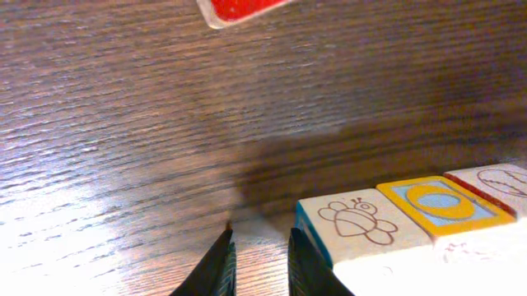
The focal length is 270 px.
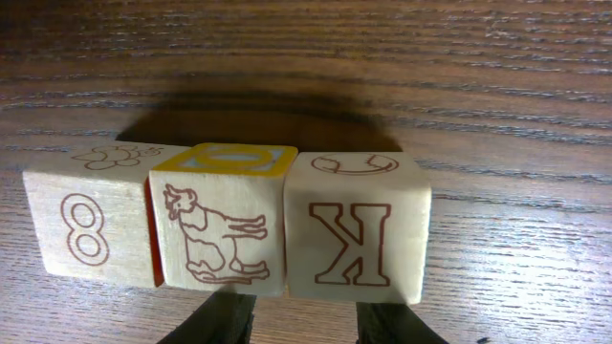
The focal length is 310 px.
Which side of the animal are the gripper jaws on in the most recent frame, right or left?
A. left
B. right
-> B
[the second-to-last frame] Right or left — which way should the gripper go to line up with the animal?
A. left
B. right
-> B
